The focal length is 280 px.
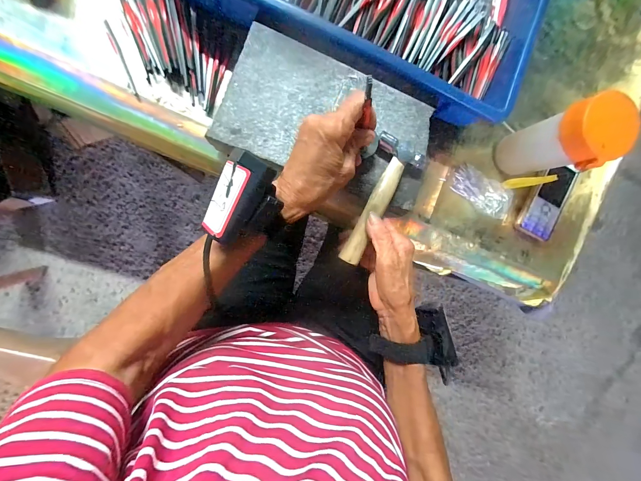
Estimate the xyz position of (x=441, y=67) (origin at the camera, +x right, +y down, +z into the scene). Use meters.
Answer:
(0.152, -0.218, 0.350)

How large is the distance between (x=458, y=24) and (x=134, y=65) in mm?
384

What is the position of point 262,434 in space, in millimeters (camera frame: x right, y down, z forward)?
(-41, 137, 198)

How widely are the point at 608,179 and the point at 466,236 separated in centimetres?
23.4

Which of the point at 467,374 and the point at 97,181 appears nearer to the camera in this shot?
the point at 97,181

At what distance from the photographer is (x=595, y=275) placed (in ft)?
3.621

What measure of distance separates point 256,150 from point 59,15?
0.263 metres

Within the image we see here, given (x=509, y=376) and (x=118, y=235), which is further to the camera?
(x=509, y=376)

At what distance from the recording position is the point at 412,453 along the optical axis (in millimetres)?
294

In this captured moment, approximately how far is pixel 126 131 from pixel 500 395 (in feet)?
4.638

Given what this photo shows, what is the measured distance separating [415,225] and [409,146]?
0.125m

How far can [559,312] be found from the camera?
1.118 meters

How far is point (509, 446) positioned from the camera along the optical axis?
1156 millimetres

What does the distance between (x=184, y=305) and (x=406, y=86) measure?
35.0 cm

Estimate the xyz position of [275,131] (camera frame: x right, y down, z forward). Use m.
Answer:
(-0.050, -0.119, 0.304)

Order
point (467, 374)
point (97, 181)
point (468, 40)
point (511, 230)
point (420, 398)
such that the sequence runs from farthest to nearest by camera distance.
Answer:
point (467, 374)
point (97, 181)
point (511, 230)
point (468, 40)
point (420, 398)

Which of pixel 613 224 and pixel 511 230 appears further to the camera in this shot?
pixel 613 224

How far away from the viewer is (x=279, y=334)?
1.029 ft

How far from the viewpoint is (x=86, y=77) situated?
31.5 centimetres

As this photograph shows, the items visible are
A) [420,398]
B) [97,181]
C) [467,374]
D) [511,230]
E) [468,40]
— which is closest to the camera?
[420,398]

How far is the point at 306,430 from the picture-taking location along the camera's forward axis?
0.214 metres

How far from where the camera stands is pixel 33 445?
152mm

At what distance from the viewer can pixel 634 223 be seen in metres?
1.068
